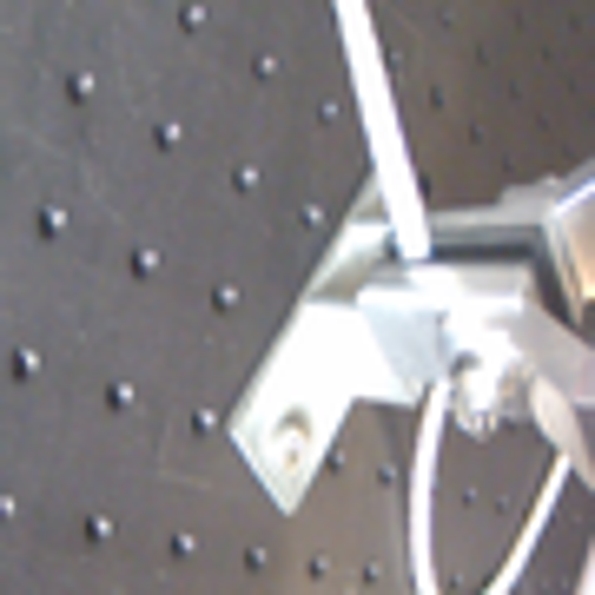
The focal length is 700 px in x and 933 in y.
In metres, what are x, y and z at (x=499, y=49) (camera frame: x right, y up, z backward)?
(0.078, 0.071, -0.258)

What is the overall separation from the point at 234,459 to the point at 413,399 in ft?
0.159

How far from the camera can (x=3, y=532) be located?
0.453ft

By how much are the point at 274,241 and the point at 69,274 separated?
5.8cm

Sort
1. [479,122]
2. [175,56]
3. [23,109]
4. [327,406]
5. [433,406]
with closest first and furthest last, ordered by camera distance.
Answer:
[23,109], [175,56], [327,406], [433,406], [479,122]

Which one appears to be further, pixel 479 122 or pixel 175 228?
pixel 479 122

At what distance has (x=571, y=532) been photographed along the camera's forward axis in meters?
0.308

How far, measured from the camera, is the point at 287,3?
18.8 cm

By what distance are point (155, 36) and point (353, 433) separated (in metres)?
0.103

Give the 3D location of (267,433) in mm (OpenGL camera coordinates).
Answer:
(-8, -26, -181)

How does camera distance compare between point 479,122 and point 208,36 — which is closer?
point 208,36

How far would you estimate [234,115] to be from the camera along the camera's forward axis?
0.580ft

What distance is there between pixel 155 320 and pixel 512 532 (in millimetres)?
175

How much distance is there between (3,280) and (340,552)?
116 mm

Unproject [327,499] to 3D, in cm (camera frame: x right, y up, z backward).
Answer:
(0.9, -4.4, -20.0)

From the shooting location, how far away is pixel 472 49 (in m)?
0.246

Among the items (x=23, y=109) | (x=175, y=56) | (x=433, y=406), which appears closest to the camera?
(x=23, y=109)

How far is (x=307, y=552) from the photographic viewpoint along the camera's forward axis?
196 mm

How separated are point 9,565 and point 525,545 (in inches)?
8.20

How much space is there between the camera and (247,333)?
0.592ft

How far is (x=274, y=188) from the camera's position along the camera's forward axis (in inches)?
7.31

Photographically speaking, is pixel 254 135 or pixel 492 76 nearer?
pixel 254 135

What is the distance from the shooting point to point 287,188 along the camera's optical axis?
189mm
